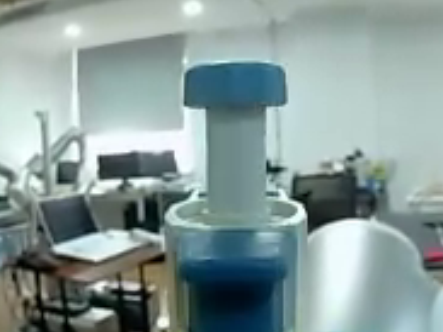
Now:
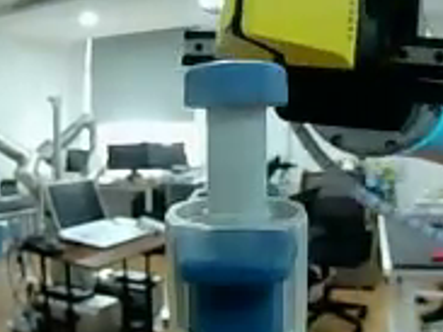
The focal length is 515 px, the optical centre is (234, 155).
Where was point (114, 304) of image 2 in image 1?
[111, 316]
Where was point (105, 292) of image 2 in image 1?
[101, 304]
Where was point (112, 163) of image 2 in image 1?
[103, 173]
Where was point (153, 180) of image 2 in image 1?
[144, 189]
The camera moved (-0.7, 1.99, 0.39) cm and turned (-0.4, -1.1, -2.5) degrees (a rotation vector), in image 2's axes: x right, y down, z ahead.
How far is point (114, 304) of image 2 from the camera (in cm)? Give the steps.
In image 1: (111, 316)
Lens distortion: too large to triangulate
Depth: about 266.3 cm
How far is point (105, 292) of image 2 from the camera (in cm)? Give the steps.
In image 1: (101, 304)
Lens distortion: too large to triangulate
Depth: about 290.1 cm
